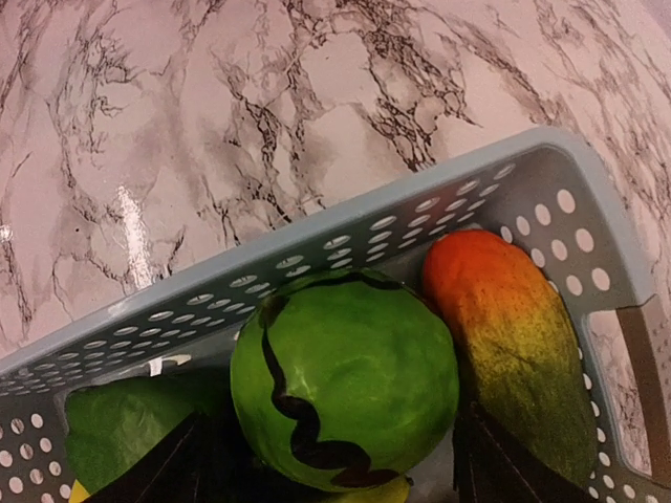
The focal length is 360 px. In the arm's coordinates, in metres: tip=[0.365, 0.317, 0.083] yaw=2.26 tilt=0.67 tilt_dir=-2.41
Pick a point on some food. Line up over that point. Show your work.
Food: pixel (346, 385)
Going straight down, the gripper lands at: (331, 431)
Error right in the picture ≈ 0.004 m
Error up in the picture ≈ 0.015 m
Picture right, in the arm's axes = (cos(yaw), sin(yaw)) = (cos(2.26), sin(2.26)) = (-0.636, 0.772)
Picture up, in the arm's axes = (-sin(yaw), cos(yaw)) = (-0.772, -0.636)
Move = error right × picture right + error up × picture up = 0.004 × (-0.636, 0.772) + 0.015 × (-0.772, -0.636) = (-0.014, -0.006) m
Target = tip + move = (0.365, 0.317) + (-0.014, -0.006) = (0.351, 0.311) m
Length of the move = √((-0.014)² + (-0.006)²) = 0.015 m
Lined up already (within 0.02 m)? 0.015 < 0.02, so yes
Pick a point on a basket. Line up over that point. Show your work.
Basket: pixel (535, 188)
Going straight down, the gripper lands at: (331, 431)
Error right in the picture ≈ 0.074 m
Error up in the picture ≈ 0.075 m
Picture right, in the arm's axes = (cos(yaw), sin(yaw)) = (cos(2.26), sin(2.26)) = (-0.636, 0.772)
Picture up, in the arm's axes = (-sin(yaw), cos(yaw)) = (-0.772, -0.636)
Move = error right × picture right + error up × picture up = 0.074 × (-0.636, 0.772) + 0.075 × (-0.772, -0.636) = (-0.105, 0.009) m
Target = tip + move = (0.365, 0.317) + (-0.105, 0.009) = (0.260, 0.326) m
Length of the move = √((-0.105)² + 0.009²) = 0.105 m
Lined up already (within 0.02 m)? 0.105 ≥ 0.02, so no
